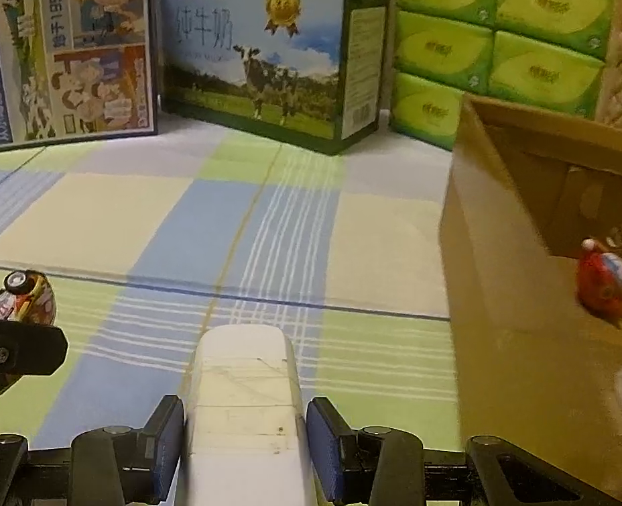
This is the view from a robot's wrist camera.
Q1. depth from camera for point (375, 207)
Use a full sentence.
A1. In this image, the depth of point (375, 207) is roughly 0.469 meters.

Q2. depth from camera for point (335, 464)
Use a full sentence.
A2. In this image, the depth of point (335, 464) is roughly 0.097 meters.

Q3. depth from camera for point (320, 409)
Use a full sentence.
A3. In this image, the depth of point (320, 409) is roughly 0.123 meters.

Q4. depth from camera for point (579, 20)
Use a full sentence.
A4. In this image, the depth of point (579, 20) is roughly 0.427 meters.

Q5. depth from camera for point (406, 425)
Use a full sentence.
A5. In this image, the depth of point (406, 425) is roughly 0.264 meters.

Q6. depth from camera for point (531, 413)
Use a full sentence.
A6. In this image, the depth of point (531, 413) is roughly 0.160 meters.

